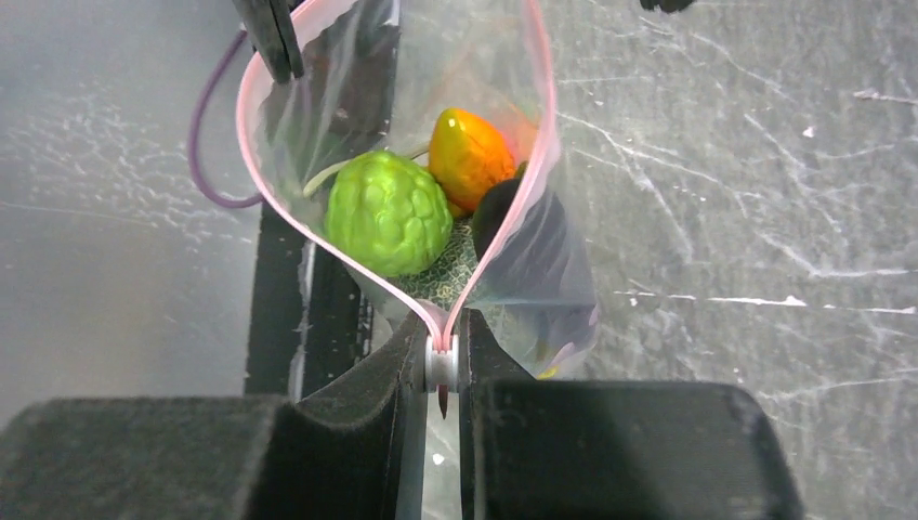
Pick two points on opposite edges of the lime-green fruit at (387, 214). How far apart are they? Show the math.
Actual size ≈ 5.9 cm
Endpoints: (358, 260), (419, 167)
Size in pixels = sqrt((419 - 358)^2 + (260 - 167)^2) = 111 px
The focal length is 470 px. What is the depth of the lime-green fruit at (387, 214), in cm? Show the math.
Depth = focal length * actual size / size in pixels = 470 * 5.9 / 111 = 25.0 cm
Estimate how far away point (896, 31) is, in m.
0.497
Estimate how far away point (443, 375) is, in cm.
11.8
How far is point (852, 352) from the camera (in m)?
0.467
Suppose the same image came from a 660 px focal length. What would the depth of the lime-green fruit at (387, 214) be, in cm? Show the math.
Depth = focal length * actual size / size in pixels = 660 * 5.9 / 111 = 35.1 cm
